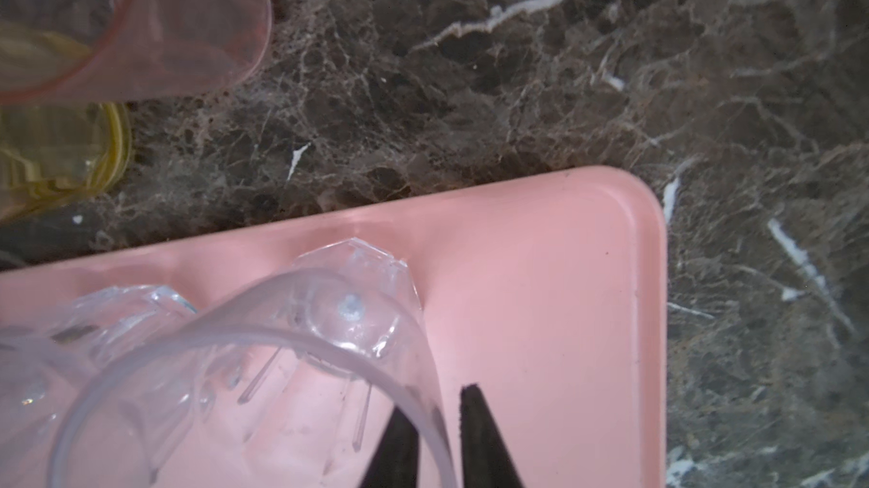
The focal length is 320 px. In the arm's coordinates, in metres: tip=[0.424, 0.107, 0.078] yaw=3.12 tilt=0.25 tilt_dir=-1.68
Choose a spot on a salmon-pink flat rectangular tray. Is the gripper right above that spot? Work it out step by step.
Salmon-pink flat rectangular tray: pixel (554, 286)
Spot straight below the gripper: (437, 407)
Gap right in the image ≈ 0.059 m
Gap up in the image ≈ 0.007 m
Image right, in the arm's axes = (cos(yaw), sin(yaw)) = (cos(3.12), sin(3.12)) = (-1.000, 0.022)
Image up, in the arm's axes = (-sin(yaw), cos(yaw)) = (-0.022, -1.000)
Move = gap right × image right + gap up × image up = 0.059 × (-1.000, 0.022) + 0.007 × (-0.022, -1.000) = (-0.059, -0.006) m
New position = tip + move = (0.424, 0.107) + (-0.059, -0.006) = (0.365, 0.101) m
Distance to move = √((-0.059)² + (-0.006)²) = 0.059 m
Lined up (within 0.02 m)? 0.059 ≥ 0.02, so no
